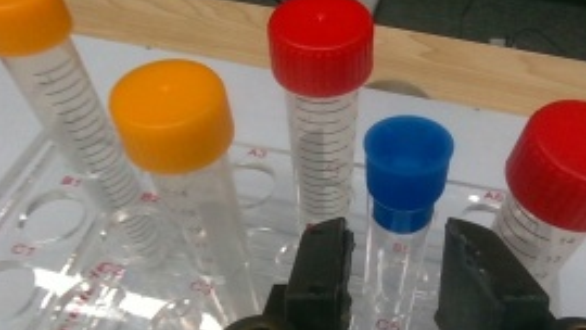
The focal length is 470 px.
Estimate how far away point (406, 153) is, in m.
0.07
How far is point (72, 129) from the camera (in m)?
0.13
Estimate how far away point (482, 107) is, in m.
0.30
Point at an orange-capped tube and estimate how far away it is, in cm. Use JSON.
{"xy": [168, 98], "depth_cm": 8.3}
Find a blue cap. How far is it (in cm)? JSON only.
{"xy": [409, 142], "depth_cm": 7.3}
